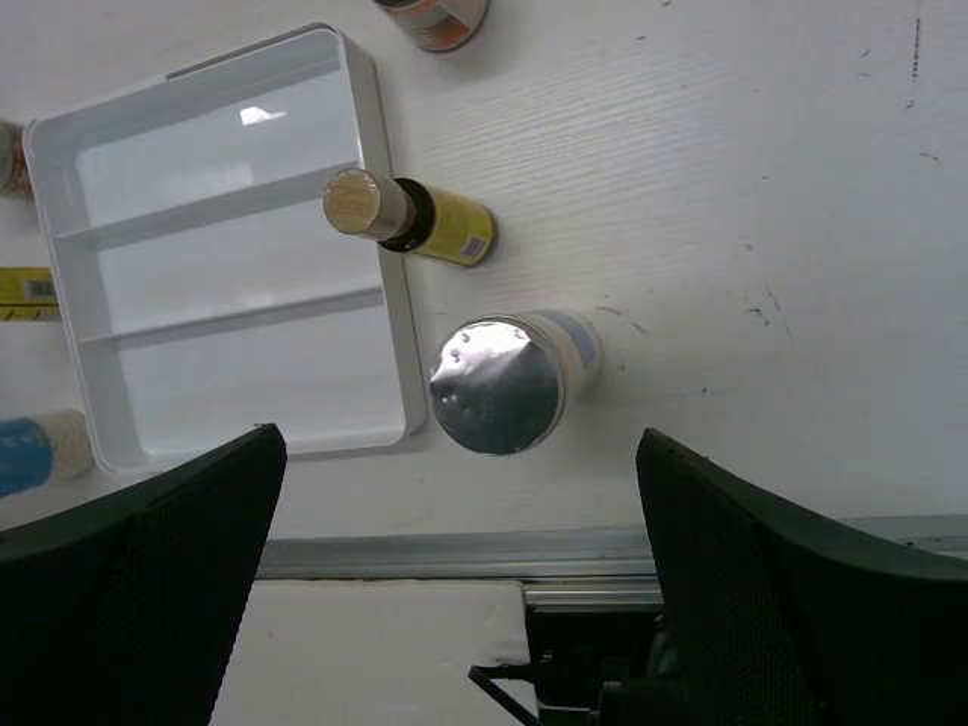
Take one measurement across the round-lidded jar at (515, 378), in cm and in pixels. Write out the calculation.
True span ≈ 5.4 cm
Opposite edges: (510, 315), (522, 449)
Span in pixels = √((522 − 510)² + (449 − 315)²) = 135 px
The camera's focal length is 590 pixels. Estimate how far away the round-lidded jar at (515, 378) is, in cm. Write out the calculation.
Distance from the camera = focal length × true span / span in pixels = 590 × 5.4 / 135 = 23.6 cm
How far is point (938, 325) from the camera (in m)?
0.321
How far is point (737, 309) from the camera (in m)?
0.349
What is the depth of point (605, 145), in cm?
36.0
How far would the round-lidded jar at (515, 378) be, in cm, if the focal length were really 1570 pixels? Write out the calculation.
Distance from the camera = focal length × true span / span in pixels = 1570 × 5.4 / 135 = 62.8 cm
